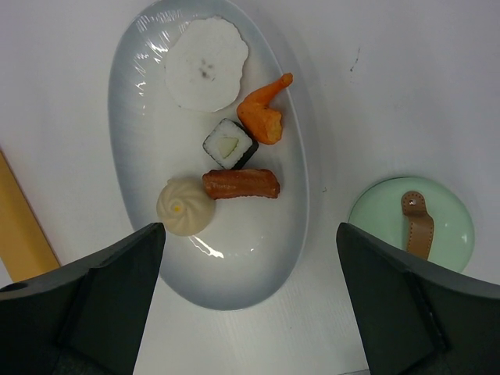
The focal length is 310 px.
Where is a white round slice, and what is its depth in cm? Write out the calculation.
Position in the image: (204, 64)
Edge pixels: (193, 109), (216, 18)
Apparent span = √((216 - 193)² + (109 - 18)²) = 94 px
Real span ≈ 9.2 cm
Depth = focal length × real span / apparent span = 310 × 9.2 / 94 = 30.3 cm
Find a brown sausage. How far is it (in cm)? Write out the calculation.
Position in the image: (226, 183)
Edge pixels: (204, 184), (278, 183)
Apparent span = √((278 - 204)² + (184 - 183)²) = 74 px
Real span ≈ 7.3 cm
Depth = focal length × real span / apparent span = 310 × 7.3 / 74 = 30.6 cm
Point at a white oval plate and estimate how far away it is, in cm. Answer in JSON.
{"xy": [228, 267], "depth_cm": 32.5}
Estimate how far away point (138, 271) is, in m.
0.118
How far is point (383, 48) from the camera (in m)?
0.292
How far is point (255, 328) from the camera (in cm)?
33.2
